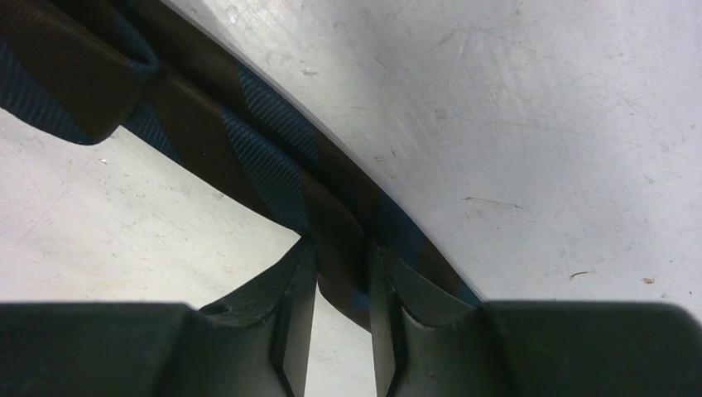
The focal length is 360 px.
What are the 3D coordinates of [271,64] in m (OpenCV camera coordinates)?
(-0.023, -0.039, 0.106)

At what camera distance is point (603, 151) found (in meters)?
0.114

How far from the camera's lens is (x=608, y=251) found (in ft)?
0.461

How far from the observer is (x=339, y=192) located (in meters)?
0.128

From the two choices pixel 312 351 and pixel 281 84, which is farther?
pixel 312 351

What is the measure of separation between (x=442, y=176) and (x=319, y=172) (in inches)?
1.69

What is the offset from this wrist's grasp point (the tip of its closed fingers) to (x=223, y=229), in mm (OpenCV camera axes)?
(-51, -5, 6)

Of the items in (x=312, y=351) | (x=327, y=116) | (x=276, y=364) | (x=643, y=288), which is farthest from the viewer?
(x=312, y=351)

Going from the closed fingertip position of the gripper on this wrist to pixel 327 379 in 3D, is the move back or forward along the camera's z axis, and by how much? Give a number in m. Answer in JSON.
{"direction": "forward", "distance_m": 0.094}

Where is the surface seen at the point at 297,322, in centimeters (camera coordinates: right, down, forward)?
(-1.3, 3.1, 8.9)

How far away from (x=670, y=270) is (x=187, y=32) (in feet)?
0.646

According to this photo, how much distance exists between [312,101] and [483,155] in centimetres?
5.9

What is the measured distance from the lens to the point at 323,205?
12.6cm

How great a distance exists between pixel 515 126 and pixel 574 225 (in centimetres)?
5.2

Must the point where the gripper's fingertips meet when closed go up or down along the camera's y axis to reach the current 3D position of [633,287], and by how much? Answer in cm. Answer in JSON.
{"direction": "down", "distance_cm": 2.0}

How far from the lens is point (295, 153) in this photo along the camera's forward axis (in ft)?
0.393

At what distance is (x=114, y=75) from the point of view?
0.087 m

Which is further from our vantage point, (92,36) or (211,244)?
(211,244)

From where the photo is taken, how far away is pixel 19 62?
0.256ft

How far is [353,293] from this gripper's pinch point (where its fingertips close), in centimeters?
2.5

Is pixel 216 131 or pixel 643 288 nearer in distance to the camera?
pixel 216 131

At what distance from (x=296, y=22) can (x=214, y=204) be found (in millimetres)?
81

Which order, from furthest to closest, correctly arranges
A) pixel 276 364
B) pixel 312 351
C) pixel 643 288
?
pixel 312 351 → pixel 643 288 → pixel 276 364

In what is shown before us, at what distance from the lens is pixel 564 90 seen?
10.2 centimetres

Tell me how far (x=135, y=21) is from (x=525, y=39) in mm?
106

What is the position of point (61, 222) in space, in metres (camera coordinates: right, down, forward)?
(-0.132, 0.011, 0.163)

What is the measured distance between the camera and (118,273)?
7.29 inches
